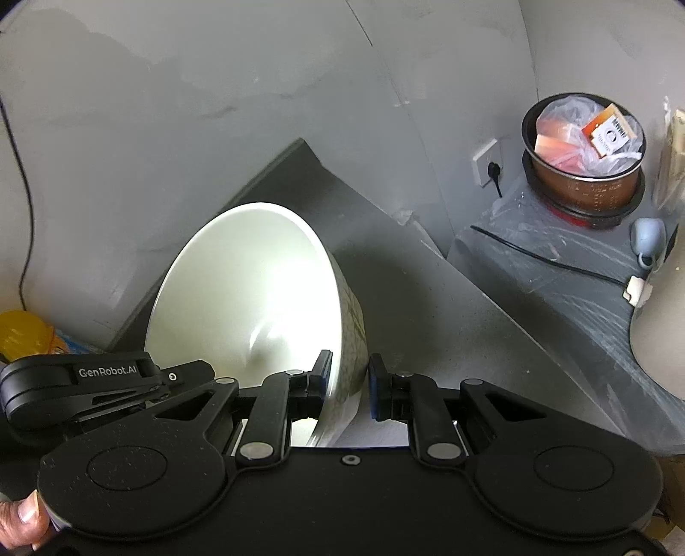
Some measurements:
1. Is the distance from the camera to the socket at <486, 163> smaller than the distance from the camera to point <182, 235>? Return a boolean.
false
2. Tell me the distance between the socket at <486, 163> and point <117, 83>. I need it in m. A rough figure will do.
~0.62 m
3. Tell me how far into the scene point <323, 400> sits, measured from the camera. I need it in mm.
~98 mm
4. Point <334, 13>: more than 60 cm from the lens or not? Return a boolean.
false
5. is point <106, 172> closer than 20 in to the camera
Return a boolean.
true
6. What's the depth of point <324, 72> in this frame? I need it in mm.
~337 mm
